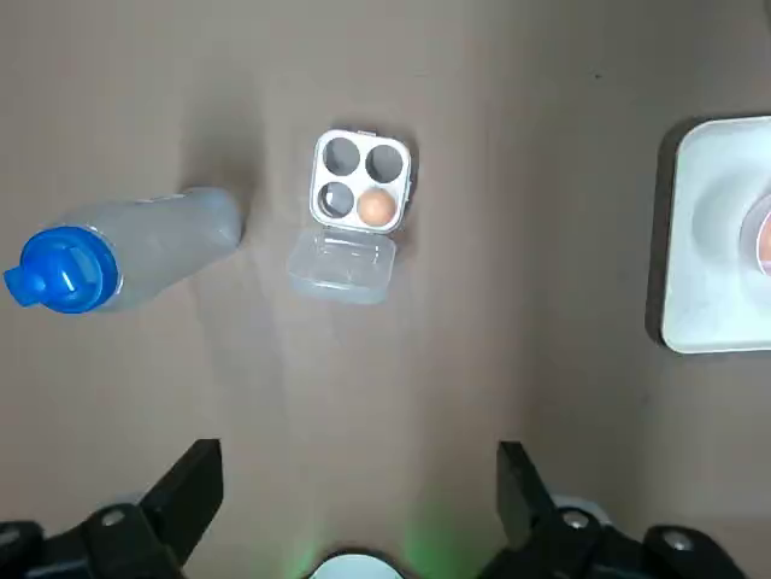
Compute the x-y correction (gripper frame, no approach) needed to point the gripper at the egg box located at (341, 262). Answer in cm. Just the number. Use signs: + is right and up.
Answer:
(-4.4, 4.4)
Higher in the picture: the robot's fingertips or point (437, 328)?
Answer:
Point (437, 328).
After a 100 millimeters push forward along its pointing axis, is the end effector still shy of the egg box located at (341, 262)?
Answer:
Yep.
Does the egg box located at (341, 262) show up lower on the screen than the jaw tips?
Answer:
Nope.
